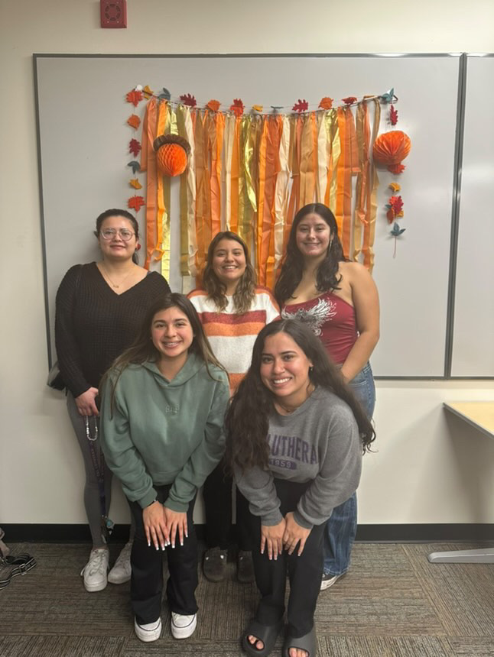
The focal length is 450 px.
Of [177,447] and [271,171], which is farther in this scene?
[271,171]

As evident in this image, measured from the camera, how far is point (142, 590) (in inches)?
65.1

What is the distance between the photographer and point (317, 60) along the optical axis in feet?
6.59

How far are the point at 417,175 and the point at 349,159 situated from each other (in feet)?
1.05

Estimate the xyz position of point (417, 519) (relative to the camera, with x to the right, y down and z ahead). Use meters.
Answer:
(0.86, 0.96, 2.29)

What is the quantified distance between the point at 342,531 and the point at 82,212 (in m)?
1.85

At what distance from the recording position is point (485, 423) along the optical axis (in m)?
1.91

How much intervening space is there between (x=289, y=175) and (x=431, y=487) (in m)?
1.68

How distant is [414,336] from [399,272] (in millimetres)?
316

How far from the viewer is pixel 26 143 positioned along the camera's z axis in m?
2.07

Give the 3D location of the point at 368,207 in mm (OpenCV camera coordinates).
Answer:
(556, -552, 2070)

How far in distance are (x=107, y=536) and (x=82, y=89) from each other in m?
2.10

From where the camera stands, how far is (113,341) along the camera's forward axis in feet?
6.37

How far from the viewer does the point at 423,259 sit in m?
2.12

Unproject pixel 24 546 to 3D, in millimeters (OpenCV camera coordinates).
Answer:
(-1110, 1091, 2271)

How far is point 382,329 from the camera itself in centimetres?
215

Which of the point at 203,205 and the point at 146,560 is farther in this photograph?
the point at 203,205

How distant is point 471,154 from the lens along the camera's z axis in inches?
81.0

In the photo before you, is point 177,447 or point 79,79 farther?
point 79,79

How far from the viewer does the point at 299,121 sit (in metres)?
2.04

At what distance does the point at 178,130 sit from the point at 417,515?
219 cm
